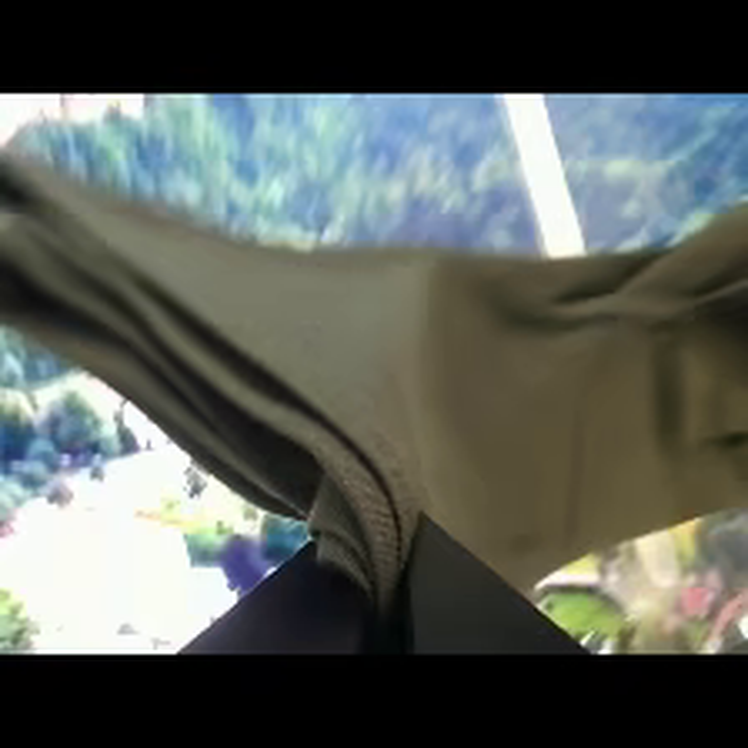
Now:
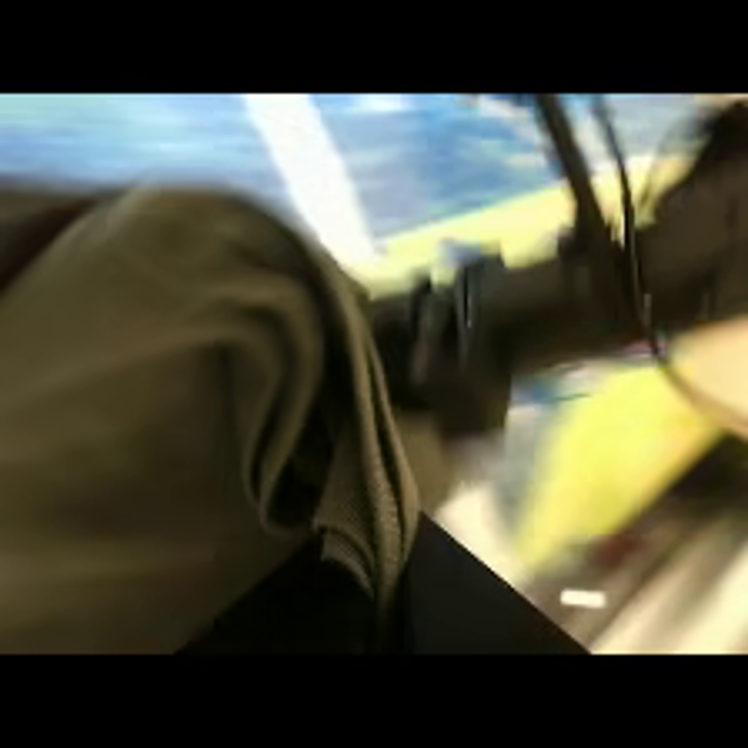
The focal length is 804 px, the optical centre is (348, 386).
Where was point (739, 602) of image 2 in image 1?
out of view
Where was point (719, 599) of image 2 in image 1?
out of view
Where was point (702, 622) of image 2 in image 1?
out of view
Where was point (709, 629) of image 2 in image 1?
out of view
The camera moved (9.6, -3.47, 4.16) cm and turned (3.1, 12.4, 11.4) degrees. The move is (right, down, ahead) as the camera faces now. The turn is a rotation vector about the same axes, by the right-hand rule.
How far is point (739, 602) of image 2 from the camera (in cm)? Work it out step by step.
In image 1: out of view, so can't triangulate
Depth by eye ≈ 68.3 cm
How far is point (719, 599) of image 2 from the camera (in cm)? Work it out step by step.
In image 1: out of view, so can't triangulate
Depth by eye ≈ 67.4 cm
